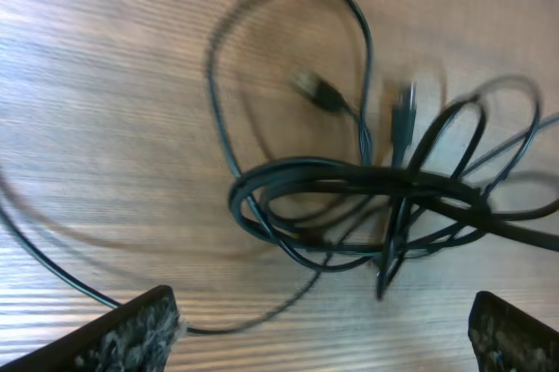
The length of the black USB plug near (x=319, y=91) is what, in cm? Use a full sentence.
End to end, the black USB plug near (x=319, y=91) spans about 3.5 cm.

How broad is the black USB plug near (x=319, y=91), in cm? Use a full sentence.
The span of the black USB plug near (x=319, y=91) from edge to edge is 1.4 cm.

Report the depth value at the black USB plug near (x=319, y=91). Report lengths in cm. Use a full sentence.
Relative to the camera, the black USB plug near (x=319, y=91) sits at a depth of 19.6 cm.

